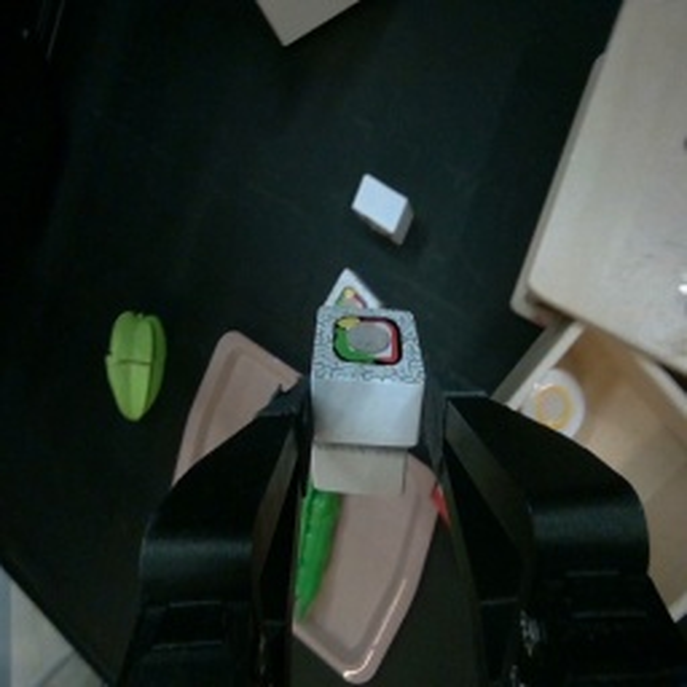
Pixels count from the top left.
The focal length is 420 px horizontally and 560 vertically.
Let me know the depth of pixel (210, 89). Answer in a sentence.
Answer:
The camera sees pixel (210, 89) at a depth of 40.7cm.
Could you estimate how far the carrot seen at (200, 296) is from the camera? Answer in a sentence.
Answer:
The camera can't see the carrot from here.
